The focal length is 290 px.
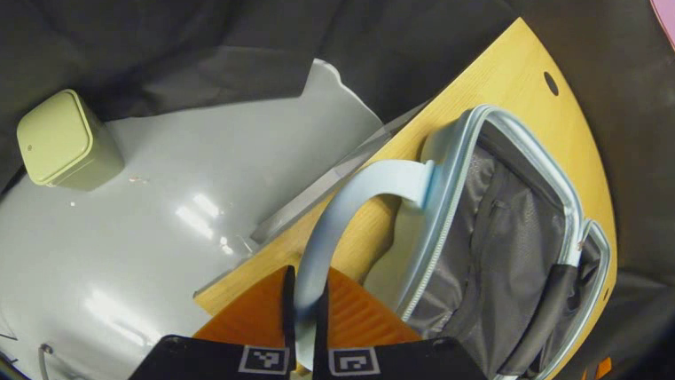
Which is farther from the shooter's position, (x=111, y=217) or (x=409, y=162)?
(x=111, y=217)

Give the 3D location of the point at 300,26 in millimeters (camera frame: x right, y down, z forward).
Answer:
(-96, -511, 659)

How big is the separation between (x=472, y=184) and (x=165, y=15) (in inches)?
22.10

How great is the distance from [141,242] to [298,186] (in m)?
0.55

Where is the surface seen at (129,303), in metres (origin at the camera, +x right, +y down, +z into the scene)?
(-0.631, 0.435, 0.649)

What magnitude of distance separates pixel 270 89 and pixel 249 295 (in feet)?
2.98

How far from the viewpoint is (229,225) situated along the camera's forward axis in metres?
0.82

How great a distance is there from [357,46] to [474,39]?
0.41m

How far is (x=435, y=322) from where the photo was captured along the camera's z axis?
167 millimetres

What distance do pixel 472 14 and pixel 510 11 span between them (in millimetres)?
108

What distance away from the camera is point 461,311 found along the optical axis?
17.3 cm

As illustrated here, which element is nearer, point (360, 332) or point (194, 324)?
point (360, 332)

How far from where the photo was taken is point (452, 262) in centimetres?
18.0

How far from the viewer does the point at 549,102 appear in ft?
1.29

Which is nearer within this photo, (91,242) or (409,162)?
(409,162)

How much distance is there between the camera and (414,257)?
140 mm

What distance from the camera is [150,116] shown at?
0.74 m

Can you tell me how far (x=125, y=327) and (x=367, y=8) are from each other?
4.485 feet

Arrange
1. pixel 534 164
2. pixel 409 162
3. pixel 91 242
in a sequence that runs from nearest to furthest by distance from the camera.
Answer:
pixel 409 162 < pixel 534 164 < pixel 91 242

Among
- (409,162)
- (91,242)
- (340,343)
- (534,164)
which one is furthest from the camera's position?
(91,242)

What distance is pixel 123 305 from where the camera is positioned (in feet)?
2.10

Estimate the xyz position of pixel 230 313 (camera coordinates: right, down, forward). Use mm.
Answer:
(-39, 55, 94)

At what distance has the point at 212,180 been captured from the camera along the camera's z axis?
817mm
